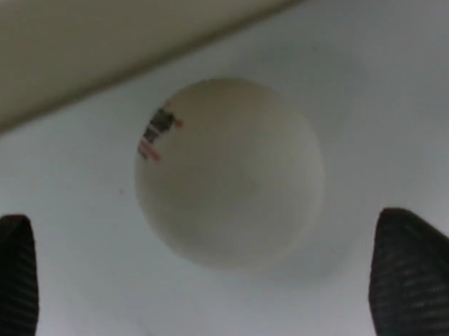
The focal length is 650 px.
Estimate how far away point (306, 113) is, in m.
0.161
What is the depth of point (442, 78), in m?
0.162
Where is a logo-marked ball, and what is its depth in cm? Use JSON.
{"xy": [228, 173], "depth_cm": 12.5}
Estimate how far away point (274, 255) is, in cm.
13.0
